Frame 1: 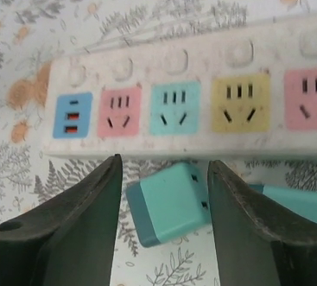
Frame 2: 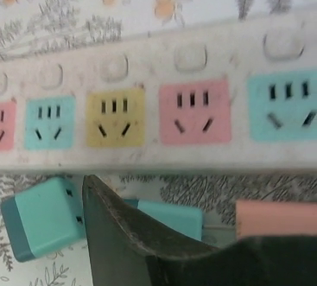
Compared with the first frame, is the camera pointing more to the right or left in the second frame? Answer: Right.
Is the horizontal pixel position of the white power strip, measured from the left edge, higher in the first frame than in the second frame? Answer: Yes.
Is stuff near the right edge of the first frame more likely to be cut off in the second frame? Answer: No.
